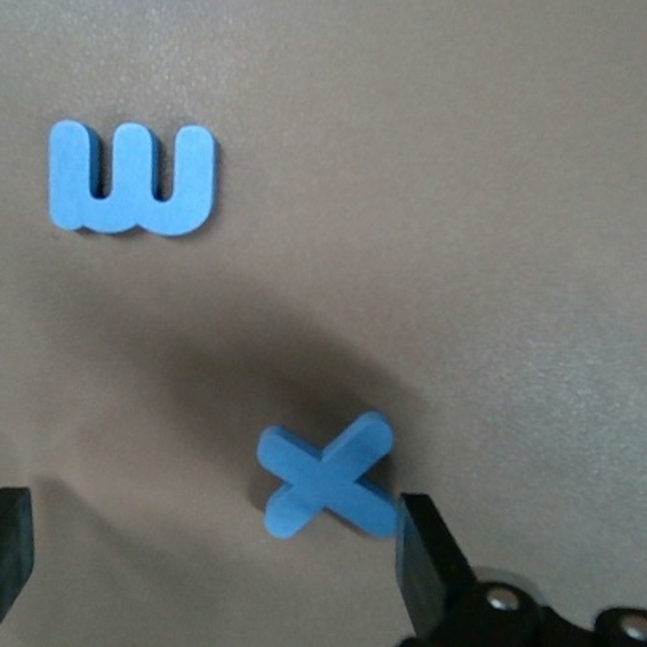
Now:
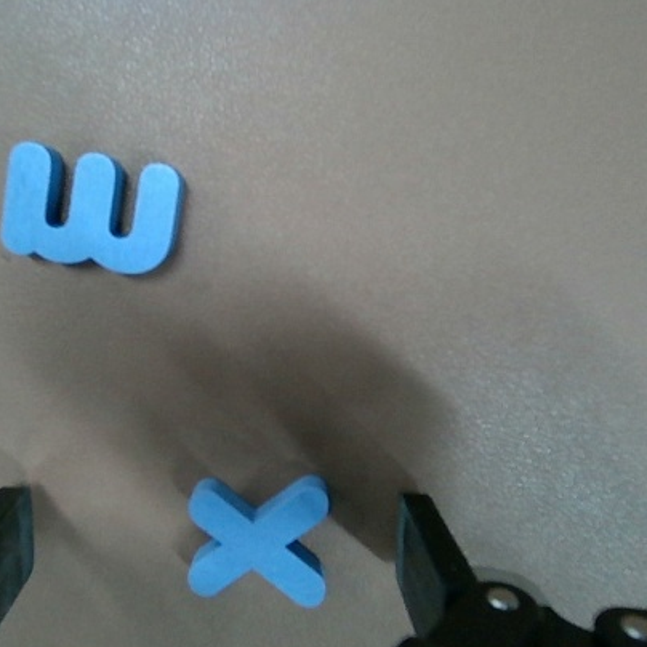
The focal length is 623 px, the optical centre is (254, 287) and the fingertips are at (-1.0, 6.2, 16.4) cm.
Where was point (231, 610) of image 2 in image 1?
[308, 551]
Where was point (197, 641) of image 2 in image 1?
[280, 584]
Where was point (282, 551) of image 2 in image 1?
[352, 486]
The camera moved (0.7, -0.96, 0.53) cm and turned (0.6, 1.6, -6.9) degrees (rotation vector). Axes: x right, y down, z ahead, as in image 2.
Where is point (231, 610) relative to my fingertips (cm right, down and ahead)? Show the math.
Same point in image 1: (308, 551)
Lens distortion: small
Without the rotation = (308, 551) rotated by (-0.6, -1.6, 6.9) degrees = (258, 562)
Shift in y = 562 - 610 = -48 px
Pixels from centre = 562 - 287 = 275 px
Depth = (focal length * move down - pixels from centre * move ahead) / shift = (623 * (-0.96) - 275 * 0.53) / (-48) = (-598.08 - 145.75) / (-48) = -743.83 / (-48) = 15.5 cm
Right of the camera = (x - centre x) * depth / focal length = (231 - 254) * 15.5 / 623 = -0.6 cm
Down from the camera = (y - centre y) * depth / focal length = (610 - 287) * 15.5 / 623 = 8.0 cm
From the fingertips = (right, down, depth) - fingertips = (-0.6, 8.0, 15.5) - (-1.0, 6.2, 16.4) = (0.4, 1.8, -0.9) cm
Between the fingers? no
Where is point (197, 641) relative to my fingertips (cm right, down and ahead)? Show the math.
Same point in image 1: (280, 584)
Lens distortion: small
Without the rotation = (280, 584) rotated by (-0.6, -1.6, 6.9) degrees = (226, 592)
Shift in y = 592 - 641 = -49 px
Pixels from centre = 592 - 287 = 305 px
Depth = (focal length * move down - pixels from centre * move ahead) / shift = (623 * (-0.96) - 305 * 0.53) / (-49) = (-598.08 - 161.65) / (-49) = -759.73 / (-49) = 15.5 cm
Right of the camera = (x - centre x) * depth / focal length = (197 - 254) * 15.5 / 623 = -1.4 cm
Down from the camera = (y - centre y) * depth / focal length = (641 - 287) * 15.5 / 623 = 8.8 cm
From the fingertips = (right, down, depth) - fingertips = (-1.4, 8.8, 15.5) - (-1.0, 6.2, 16.4) = (-0.4, 2.6, -0.9) cm
Between the fingers? no
